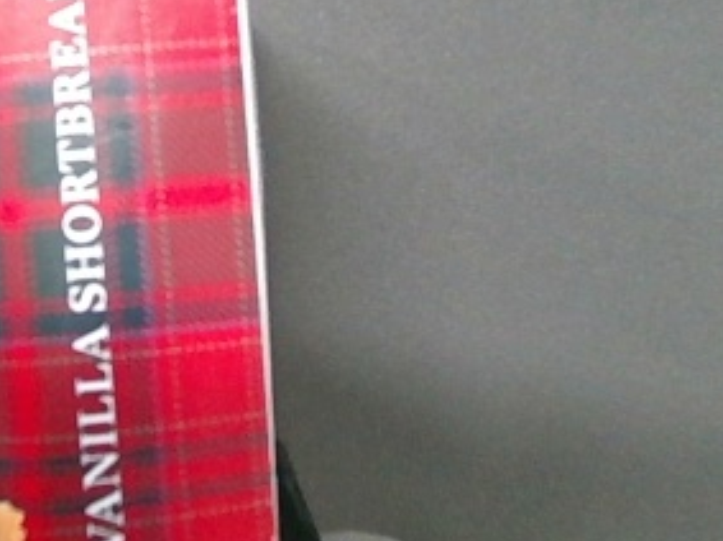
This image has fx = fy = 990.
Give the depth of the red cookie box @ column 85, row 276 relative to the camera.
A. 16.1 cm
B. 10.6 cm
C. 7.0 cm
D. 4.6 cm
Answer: B.
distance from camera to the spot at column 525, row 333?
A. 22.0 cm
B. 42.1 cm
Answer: A.
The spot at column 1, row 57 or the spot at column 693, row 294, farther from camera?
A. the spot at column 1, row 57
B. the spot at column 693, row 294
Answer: B.
